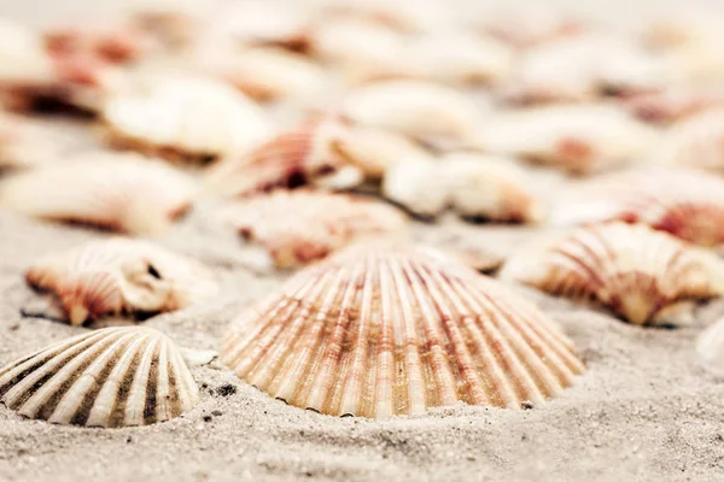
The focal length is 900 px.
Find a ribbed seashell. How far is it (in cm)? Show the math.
Pixel: (396, 339)
Edge pixels: (229, 331), (570, 346)
Size in pixels = sqrt((570 - 229)**2 + (346 - 331)**2) = 341 px
Actual size ~ 5.6 cm
Distance from the camera = focal length * actual size / size in pixels = 900 * 5.6 / 341 = 14.8 cm
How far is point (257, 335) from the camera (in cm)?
15.0
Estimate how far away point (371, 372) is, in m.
0.142
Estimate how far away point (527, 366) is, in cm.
14.7
